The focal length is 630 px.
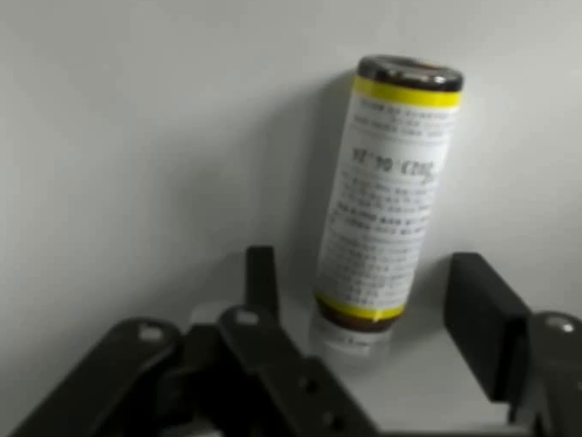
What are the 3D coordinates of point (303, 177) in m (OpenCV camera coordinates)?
(0.003, -0.011, 0.164)

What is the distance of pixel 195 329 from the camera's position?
5.10 inches

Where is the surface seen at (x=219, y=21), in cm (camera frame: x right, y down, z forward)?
(-1.7, -4.8, 15.2)

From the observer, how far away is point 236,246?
0.174 metres

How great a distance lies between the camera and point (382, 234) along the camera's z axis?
14.5cm

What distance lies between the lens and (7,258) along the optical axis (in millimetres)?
183

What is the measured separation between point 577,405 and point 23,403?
171mm

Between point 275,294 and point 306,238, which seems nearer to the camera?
point 275,294

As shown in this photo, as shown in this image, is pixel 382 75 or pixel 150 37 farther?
pixel 150 37

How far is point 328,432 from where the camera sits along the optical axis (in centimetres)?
8.7

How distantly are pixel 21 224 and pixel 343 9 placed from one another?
0.107 m

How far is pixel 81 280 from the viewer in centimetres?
18.3

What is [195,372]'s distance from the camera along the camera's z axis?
0.377 feet

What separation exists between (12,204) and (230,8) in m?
0.084

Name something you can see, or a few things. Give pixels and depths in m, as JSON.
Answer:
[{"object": "yellow-banded bottle", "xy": [389, 197], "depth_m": 0.141}]

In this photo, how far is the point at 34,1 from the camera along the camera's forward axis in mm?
155

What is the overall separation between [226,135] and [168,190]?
2.3 centimetres

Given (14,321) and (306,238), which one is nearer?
(306,238)
